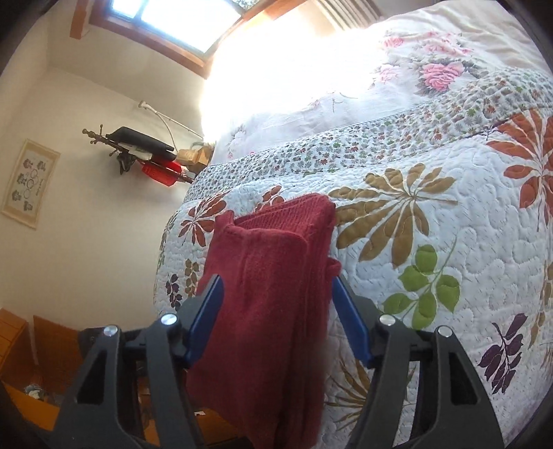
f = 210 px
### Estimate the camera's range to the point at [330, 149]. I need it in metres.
Approx. 0.370 metres

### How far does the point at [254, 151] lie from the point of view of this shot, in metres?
Approx. 0.912 metres

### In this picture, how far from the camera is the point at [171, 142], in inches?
Approx. 91.5 inches

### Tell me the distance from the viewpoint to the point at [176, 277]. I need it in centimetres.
Approx. 45.9 centimetres

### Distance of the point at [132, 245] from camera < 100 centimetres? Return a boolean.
False

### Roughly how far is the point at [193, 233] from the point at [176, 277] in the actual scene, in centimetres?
Approx. 11.6 centimetres

